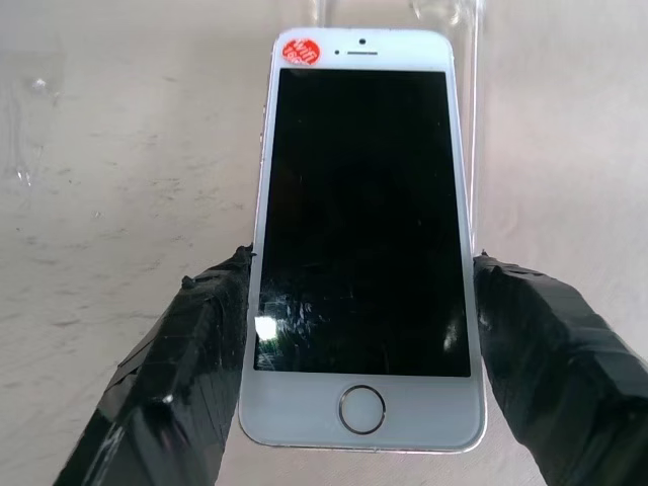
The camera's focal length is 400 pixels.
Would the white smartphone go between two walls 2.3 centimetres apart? No
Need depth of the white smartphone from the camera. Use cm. 10.2
